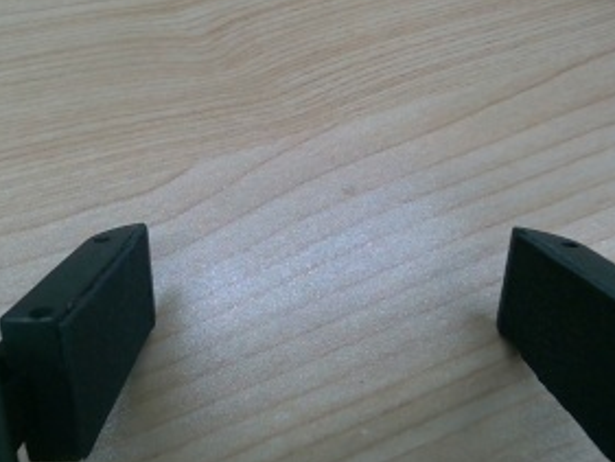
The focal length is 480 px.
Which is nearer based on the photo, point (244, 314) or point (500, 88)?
point (244, 314)

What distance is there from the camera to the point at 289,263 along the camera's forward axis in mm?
111

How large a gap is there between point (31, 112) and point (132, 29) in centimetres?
4.1

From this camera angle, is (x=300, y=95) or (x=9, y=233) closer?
(x=9, y=233)

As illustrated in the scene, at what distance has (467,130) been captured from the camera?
0.436 ft

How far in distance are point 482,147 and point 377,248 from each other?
0.142 ft

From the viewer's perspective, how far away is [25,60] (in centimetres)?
13.7

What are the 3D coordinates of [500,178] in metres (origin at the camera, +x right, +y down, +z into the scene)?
(0.050, -0.014, 0.126)

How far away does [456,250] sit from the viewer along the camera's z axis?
0.379 ft

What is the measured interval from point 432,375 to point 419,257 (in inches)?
1.07

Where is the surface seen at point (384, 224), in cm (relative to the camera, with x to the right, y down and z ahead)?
(1.9, -0.2, 11.8)

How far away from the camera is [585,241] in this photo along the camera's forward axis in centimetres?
11.8

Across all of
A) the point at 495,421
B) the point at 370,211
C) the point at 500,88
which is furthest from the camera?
the point at 500,88

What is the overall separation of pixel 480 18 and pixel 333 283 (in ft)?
0.34

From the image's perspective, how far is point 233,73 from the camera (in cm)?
13.9

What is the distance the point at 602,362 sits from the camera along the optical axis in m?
0.07

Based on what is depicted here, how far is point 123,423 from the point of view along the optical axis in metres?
0.09

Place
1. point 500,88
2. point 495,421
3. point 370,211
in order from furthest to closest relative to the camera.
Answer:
1. point 500,88
2. point 370,211
3. point 495,421

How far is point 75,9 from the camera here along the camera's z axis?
0.487 feet

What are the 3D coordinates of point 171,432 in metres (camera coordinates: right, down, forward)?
(-0.027, 0.040, 0.093)

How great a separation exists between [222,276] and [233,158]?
1.31 inches

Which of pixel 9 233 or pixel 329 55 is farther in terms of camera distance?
pixel 329 55
